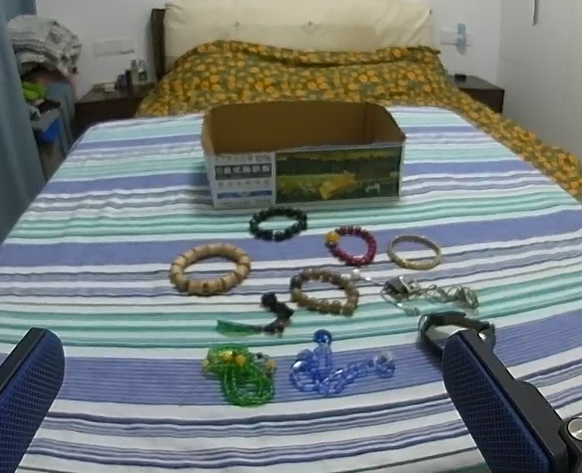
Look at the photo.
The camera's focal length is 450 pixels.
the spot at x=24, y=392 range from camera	84mm
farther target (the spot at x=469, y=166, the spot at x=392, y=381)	The spot at x=469, y=166
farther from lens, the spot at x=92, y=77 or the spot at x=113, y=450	The spot at x=92, y=77
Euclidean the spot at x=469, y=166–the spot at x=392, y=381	511mm
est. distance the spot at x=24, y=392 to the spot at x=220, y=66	2387mm
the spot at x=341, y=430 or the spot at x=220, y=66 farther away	The spot at x=220, y=66
